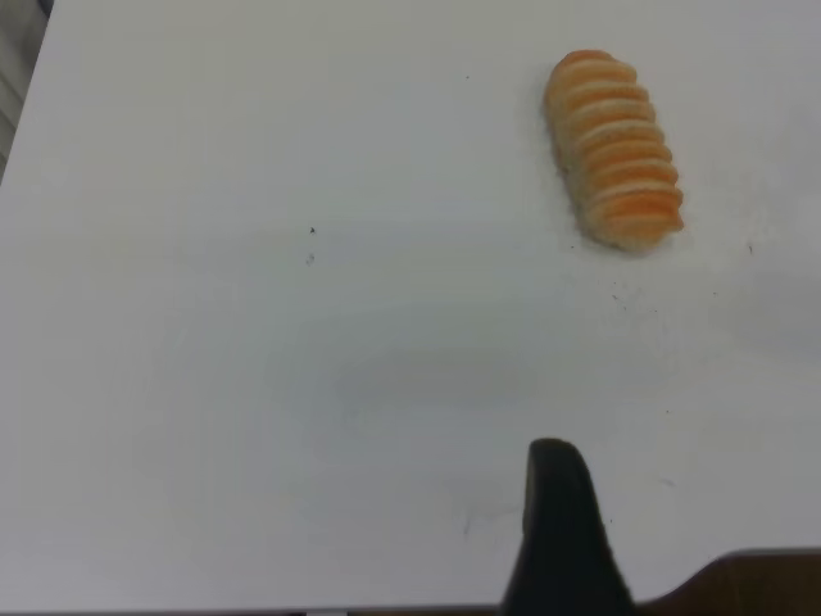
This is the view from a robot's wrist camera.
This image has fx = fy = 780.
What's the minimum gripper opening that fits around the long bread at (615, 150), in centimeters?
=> About 6.6cm.
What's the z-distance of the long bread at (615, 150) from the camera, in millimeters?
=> About 474mm.
